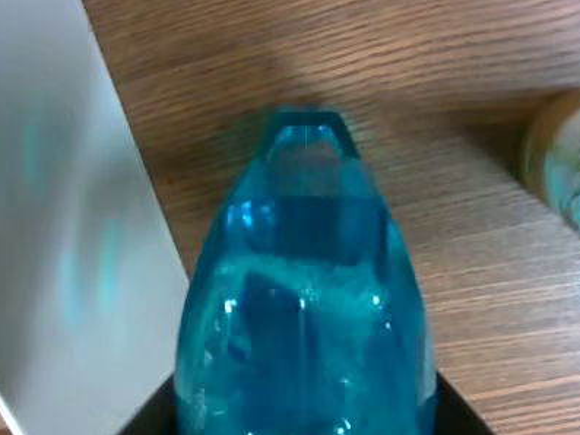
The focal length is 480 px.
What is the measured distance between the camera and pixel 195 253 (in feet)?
0.66

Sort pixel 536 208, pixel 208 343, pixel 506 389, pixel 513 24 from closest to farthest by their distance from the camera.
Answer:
pixel 208 343, pixel 513 24, pixel 536 208, pixel 506 389

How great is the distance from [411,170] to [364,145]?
21 millimetres

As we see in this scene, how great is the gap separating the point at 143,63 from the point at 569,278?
0.622 feet

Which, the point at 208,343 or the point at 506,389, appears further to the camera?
the point at 506,389

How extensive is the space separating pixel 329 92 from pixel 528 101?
0.07 m

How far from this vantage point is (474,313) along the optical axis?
199 mm

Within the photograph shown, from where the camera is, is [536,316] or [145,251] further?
[536,316]

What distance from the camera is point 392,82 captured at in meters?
0.17

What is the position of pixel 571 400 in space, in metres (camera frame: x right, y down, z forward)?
(0.127, 0.083, 0.208)

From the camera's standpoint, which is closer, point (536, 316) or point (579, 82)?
point (579, 82)

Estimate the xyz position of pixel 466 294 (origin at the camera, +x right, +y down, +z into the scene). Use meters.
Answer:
(0.075, 0.032, 0.196)

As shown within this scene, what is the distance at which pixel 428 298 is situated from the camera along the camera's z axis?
199 millimetres

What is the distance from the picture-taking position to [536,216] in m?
0.18

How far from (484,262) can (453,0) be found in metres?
0.10

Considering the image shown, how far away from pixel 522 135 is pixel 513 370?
105 mm

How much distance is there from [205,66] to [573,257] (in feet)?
0.54

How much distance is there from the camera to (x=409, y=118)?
0.17 meters

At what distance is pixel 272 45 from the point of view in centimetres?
17.2

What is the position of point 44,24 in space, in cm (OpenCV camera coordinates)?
(-7.7, -6.1, 15.0)

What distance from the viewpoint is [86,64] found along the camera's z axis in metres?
0.17

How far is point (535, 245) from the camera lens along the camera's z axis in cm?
18.6

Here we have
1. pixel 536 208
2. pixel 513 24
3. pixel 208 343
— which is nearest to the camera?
pixel 208 343
